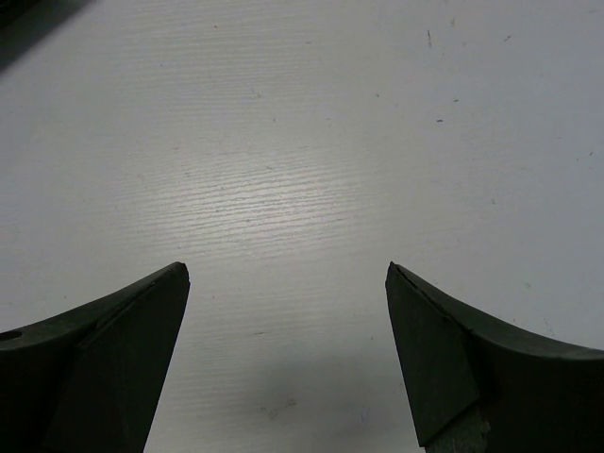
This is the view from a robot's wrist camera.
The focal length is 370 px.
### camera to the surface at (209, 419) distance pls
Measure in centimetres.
25.3cm

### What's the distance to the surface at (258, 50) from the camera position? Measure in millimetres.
287mm

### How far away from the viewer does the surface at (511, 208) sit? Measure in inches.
10.9in

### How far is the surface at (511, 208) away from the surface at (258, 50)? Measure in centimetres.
22.8cm

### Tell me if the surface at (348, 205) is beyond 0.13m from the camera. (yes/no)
yes

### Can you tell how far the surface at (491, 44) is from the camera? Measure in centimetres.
29.3cm

